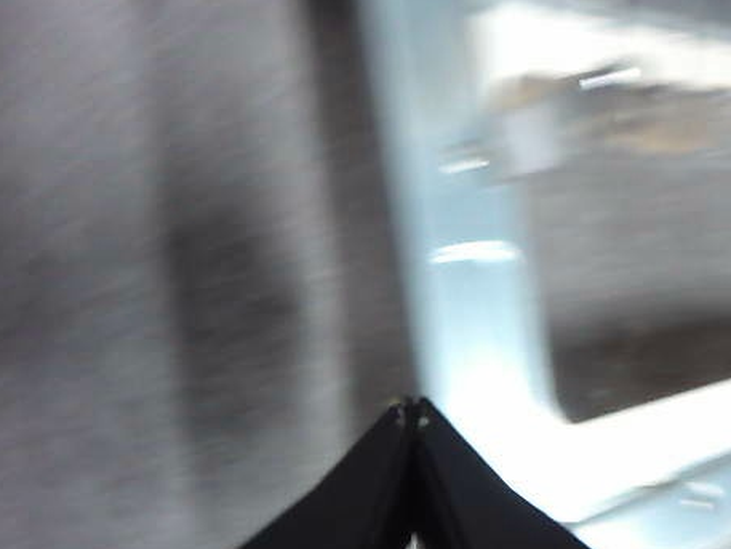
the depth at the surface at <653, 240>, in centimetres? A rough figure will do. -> approx. 26 cm
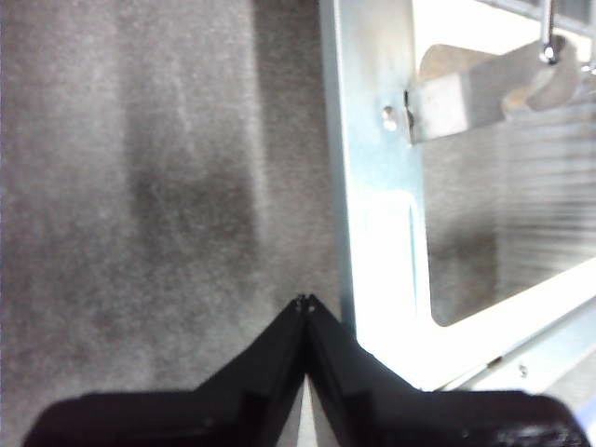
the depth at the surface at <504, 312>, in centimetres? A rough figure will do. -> approx. 16 cm
